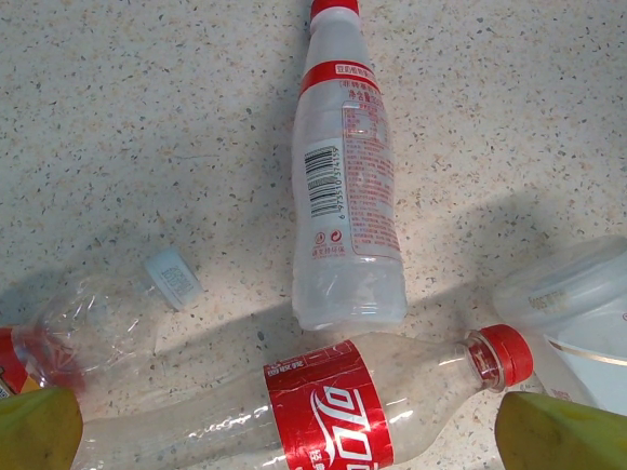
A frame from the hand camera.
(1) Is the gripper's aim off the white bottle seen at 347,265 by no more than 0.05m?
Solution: yes
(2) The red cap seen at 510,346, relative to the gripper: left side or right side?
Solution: Looks like right.
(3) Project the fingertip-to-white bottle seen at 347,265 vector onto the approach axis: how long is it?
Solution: Roughly 0.099m ahead of the tips.
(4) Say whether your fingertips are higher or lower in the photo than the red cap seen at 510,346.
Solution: The fingertips are lower in the photo.
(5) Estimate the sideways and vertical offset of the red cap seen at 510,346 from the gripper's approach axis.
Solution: You'd move 0.108m right and 0.056m down.
